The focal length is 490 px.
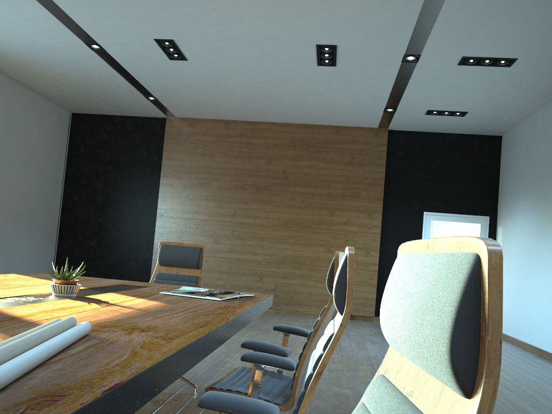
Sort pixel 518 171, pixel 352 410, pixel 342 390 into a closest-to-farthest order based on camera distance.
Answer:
pixel 352 410 < pixel 342 390 < pixel 518 171

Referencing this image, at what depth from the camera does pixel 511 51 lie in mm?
5812

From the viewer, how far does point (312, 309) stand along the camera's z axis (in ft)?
30.2

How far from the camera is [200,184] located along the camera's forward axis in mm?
9709

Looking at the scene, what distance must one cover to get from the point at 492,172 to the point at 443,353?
947cm

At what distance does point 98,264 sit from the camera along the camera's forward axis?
987 centimetres

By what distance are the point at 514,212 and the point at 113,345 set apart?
8.30m

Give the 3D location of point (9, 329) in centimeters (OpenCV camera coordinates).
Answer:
(-77, 35, 138)

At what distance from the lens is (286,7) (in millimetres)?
5262

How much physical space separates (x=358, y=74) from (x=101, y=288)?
5.17 metres

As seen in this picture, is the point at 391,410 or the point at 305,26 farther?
the point at 305,26

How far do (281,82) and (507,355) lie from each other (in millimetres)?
5071

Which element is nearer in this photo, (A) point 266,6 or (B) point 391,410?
(B) point 391,410

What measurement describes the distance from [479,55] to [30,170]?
7751mm

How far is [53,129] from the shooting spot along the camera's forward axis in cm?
973

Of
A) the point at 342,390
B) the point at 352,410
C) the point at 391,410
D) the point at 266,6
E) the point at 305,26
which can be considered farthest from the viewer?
the point at 305,26

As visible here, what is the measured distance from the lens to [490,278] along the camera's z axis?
59 cm

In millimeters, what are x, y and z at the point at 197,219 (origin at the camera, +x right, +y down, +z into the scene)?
(-1568, 241, 9643)

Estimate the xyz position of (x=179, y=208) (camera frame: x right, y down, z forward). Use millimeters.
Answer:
(-1928, 24, 9708)

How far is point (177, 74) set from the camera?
24.7ft

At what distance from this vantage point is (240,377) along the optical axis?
2.52 m

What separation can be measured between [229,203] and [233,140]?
4.15ft

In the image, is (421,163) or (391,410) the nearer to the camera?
(391,410)
